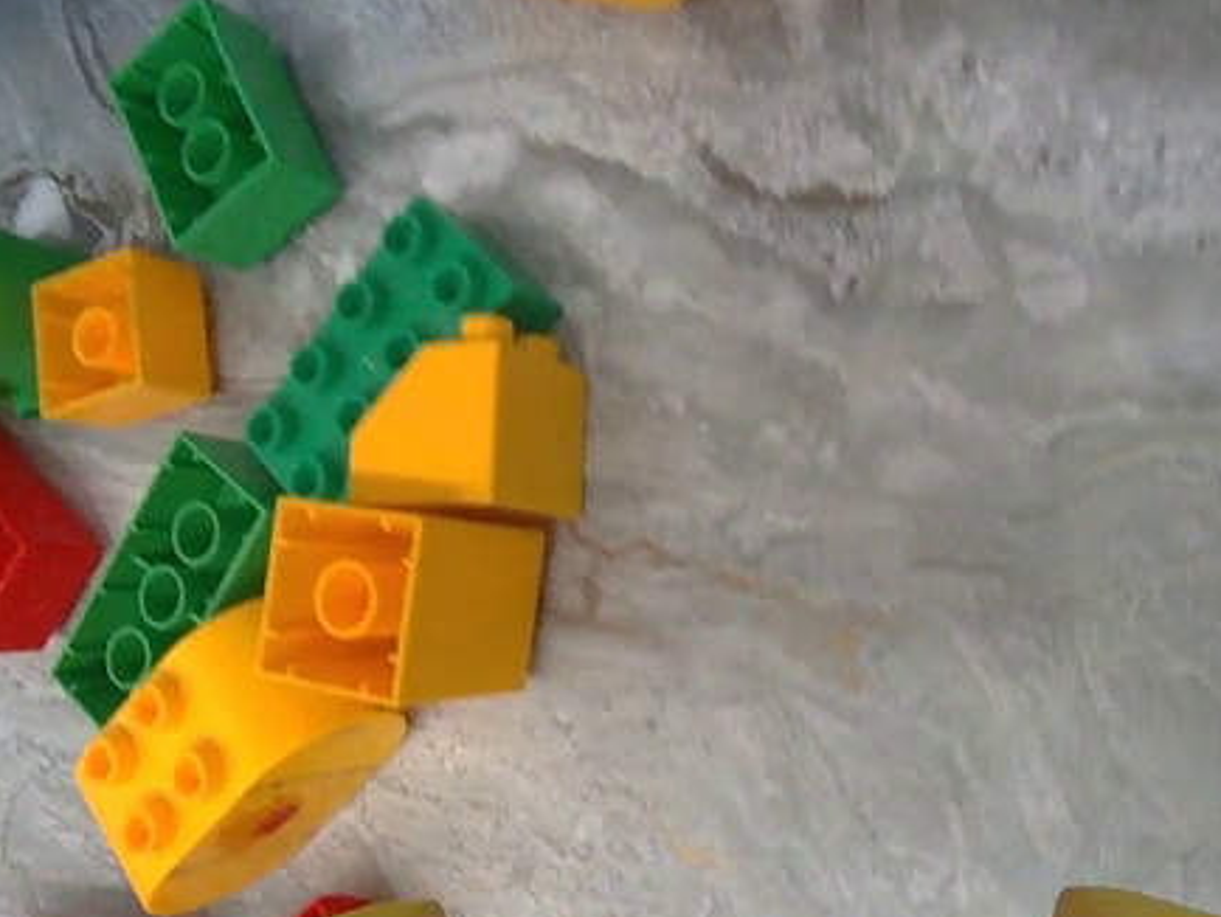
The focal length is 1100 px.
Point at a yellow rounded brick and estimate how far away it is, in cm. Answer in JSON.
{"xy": [220, 769], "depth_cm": 19.6}
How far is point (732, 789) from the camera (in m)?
0.20
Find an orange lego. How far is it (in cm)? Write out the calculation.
Position in the image: (122, 319)
Endpoints: (112, 253), (129, 424)
Apparent span = sqrt((129 - 112)^2 + (424 - 253)^2) = 172 px
Physical span ≈ 3.8 cm
Depth = focal length * physical span / apparent span = 1100 * 3.8 / 172 = 24.3 cm
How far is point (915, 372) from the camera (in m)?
0.19
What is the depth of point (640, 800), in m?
0.21
